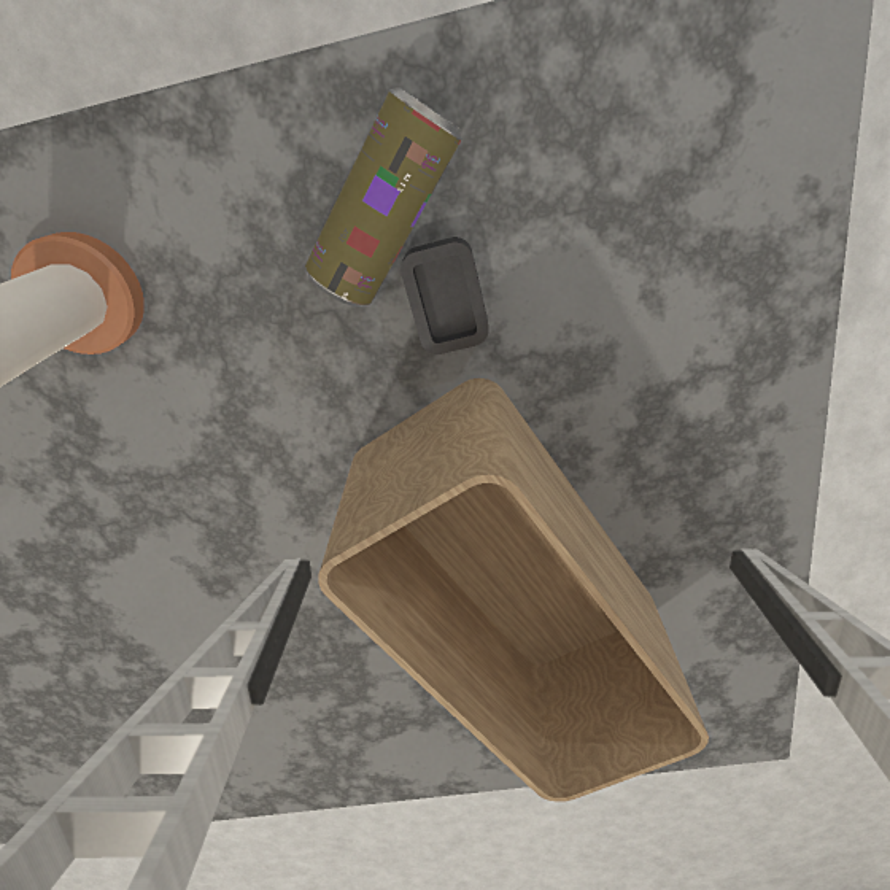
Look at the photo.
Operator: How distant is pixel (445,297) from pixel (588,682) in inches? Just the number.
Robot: 16.0
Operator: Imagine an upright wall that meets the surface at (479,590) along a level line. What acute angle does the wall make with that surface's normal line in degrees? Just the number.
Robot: 1
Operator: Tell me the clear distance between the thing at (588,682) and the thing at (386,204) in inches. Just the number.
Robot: 4.0
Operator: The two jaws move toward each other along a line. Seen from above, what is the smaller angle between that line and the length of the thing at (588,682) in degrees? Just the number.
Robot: 57
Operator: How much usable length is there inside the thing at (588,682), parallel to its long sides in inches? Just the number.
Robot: 12.5
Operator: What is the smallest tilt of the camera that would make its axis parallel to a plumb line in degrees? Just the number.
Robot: 29
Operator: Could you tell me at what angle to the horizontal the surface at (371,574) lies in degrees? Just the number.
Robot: 90
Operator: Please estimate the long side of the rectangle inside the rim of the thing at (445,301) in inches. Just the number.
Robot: 2.4
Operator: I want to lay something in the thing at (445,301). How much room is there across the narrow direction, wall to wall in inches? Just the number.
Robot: 1.4
